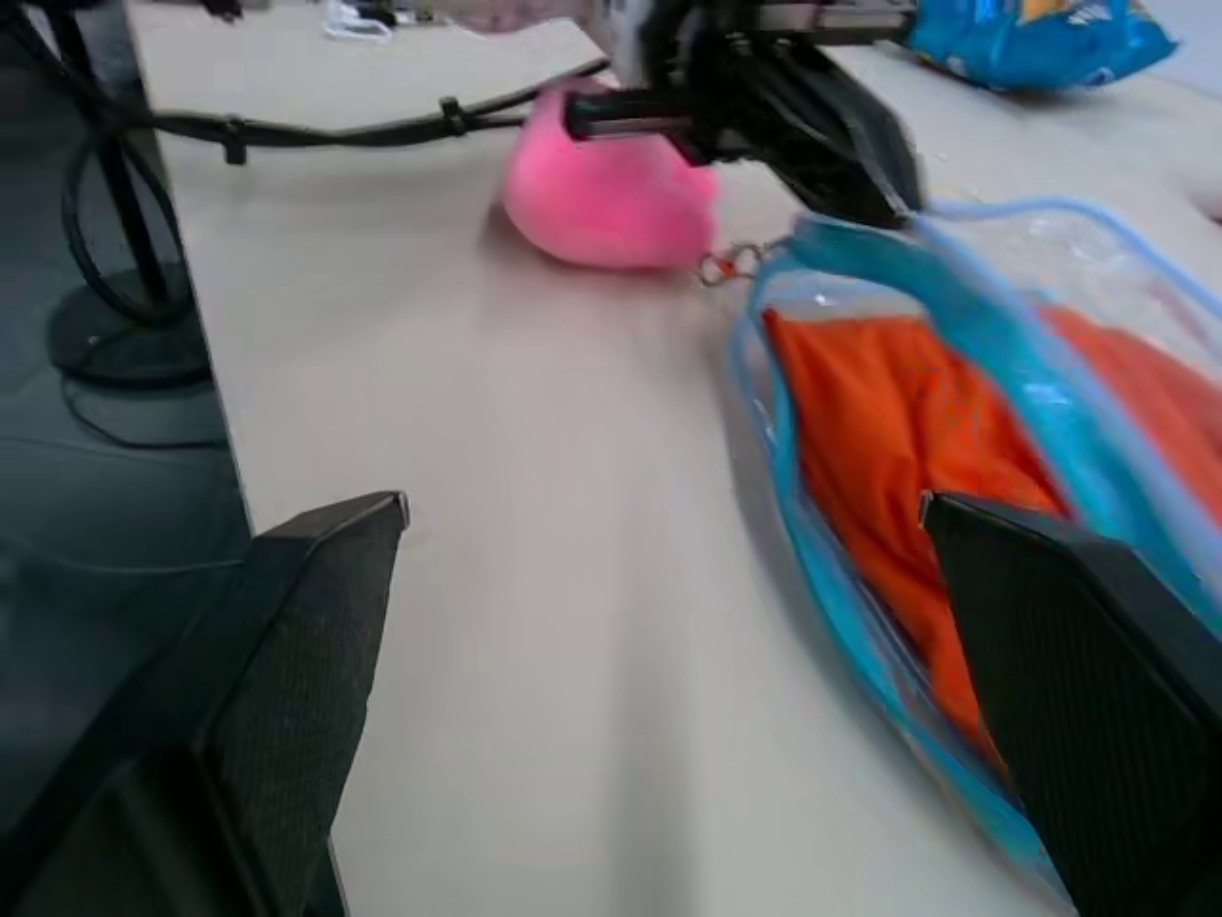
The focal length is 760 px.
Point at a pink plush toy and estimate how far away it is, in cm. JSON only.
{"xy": [621, 205], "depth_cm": 27.8}
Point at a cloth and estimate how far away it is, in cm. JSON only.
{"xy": [902, 421], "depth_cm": 21.2}
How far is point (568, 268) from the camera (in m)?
0.31
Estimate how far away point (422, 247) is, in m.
0.32
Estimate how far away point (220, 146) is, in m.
0.35
